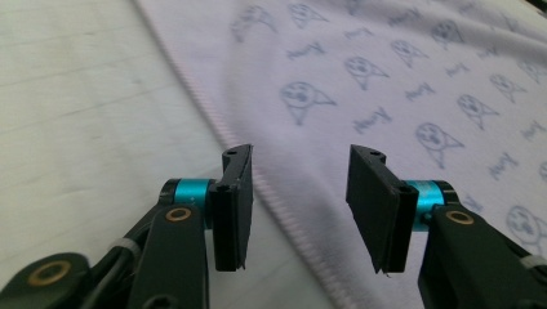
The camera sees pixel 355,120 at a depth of 0.150 m.
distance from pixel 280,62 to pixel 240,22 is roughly 0.040 m
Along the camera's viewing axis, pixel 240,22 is 0.174 m out.
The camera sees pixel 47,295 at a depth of 0.047 m.
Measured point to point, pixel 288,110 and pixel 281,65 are 0.034 m apart.
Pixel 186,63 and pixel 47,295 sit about 0.119 m from each other.
